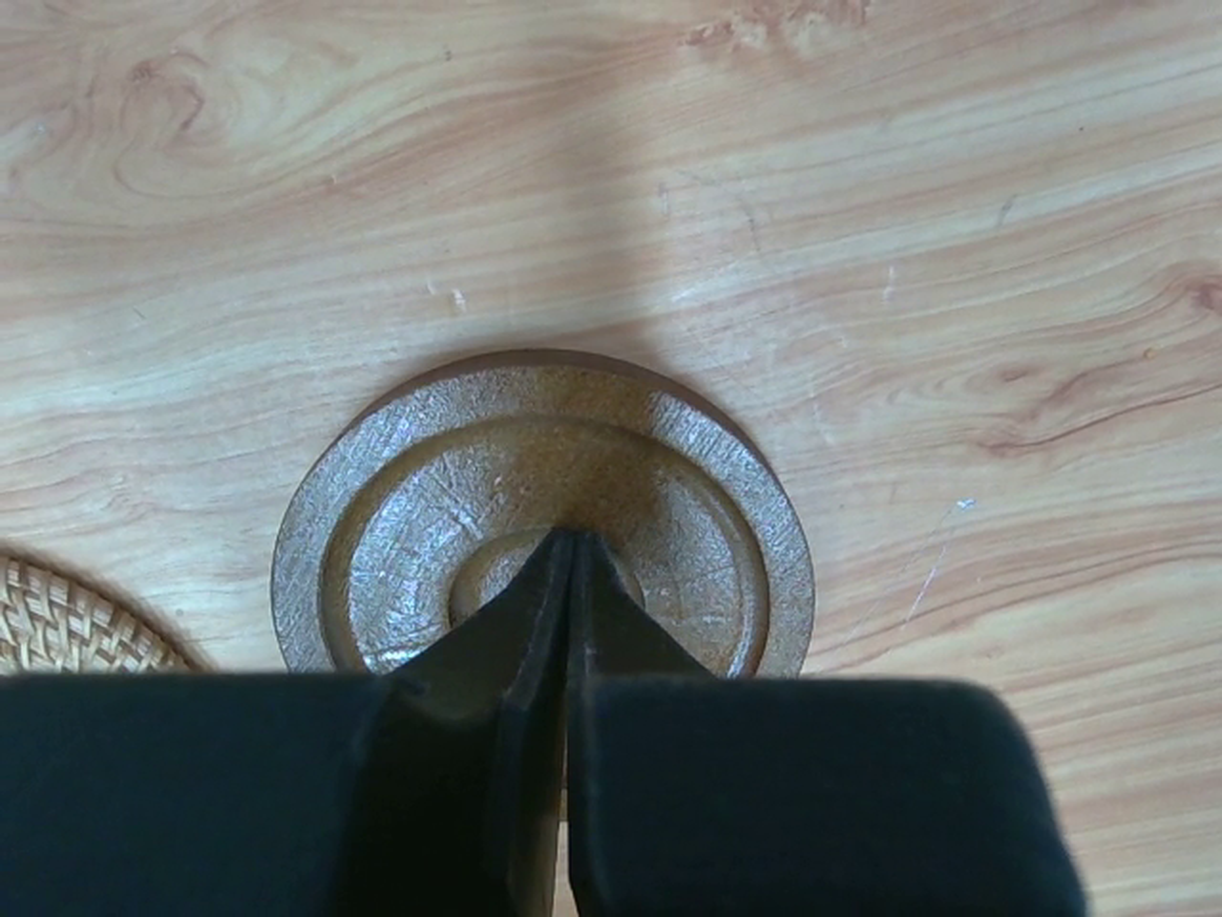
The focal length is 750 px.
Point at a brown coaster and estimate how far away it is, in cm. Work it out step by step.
Pixel: (493, 449)
Opposite edges: (290, 510), (795, 515)
Apparent span = √((795 − 290)² + (515 − 510)²) = 505 px
Physical span ≈ 10.0 cm
Distance from the camera = focal length × physical span / apparent span = 750 × 10.0 / 505 = 14.9 cm
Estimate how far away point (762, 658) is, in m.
0.157
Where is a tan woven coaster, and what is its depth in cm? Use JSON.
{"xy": [58, 625], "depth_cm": 15.5}
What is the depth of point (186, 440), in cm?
14.5
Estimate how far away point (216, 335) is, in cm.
13.7
